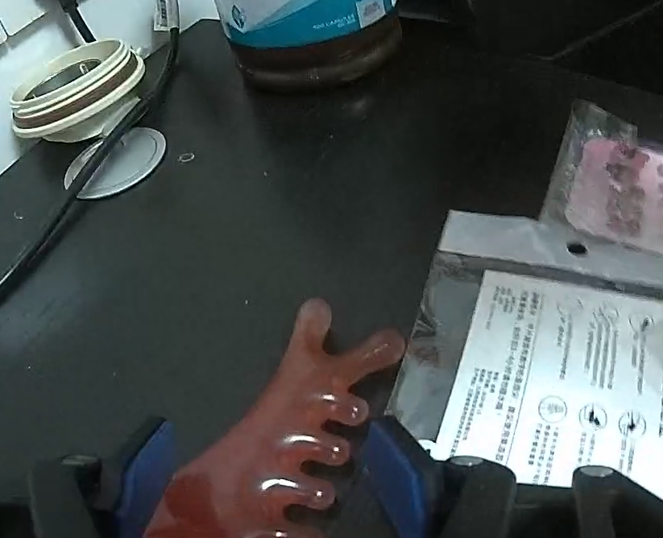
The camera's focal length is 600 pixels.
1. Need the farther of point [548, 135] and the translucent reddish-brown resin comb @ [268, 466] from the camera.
point [548, 135]
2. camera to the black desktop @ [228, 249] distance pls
about 24.1 centimetres
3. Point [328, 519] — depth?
about 15.7 centimetres
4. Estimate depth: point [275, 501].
about 15.4 centimetres
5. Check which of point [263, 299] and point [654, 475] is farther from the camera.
point [263, 299]
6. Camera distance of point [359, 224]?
about 23.6 centimetres
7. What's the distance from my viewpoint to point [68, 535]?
about 7.0 centimetres
